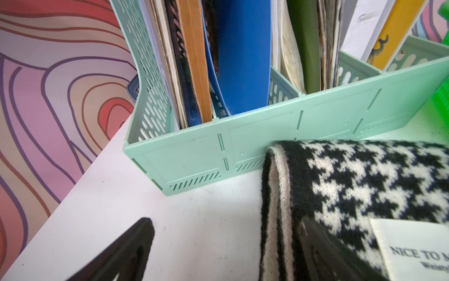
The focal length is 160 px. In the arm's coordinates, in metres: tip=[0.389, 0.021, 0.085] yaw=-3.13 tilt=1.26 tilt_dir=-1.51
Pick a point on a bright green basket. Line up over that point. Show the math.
Bright green basket: pixel (195, 156)
Where the gripper would land: (235, 255)
Error right in the image ≈ -0.032 m
Error up in the image ≈ 0.067 m
Image right, in the arm's axes = (cos(yaw), sin(yaw)) = (cos(-3.13), sin(-3.13)) = (-1.000, -0.012)
Image up, in the arm's axes = (-sin(yaw), cos(yaw)) = (0.012, -1.000)
Move = error right × image right + error up × image up = -0.032 × (-1.000, -0.012) + 0.067 × (0.012, -1.000) = (0.033, -0.067) m
New position = tip + move = (0.389, 0.021) + (0.033, -0.067) = (0.422, -0.046) m
Distance to move = √(0.033² + (-0.067)²) = 0.075 m
Already lined up (within 0.02 m)? 0.075 ≥ 0.02, so no
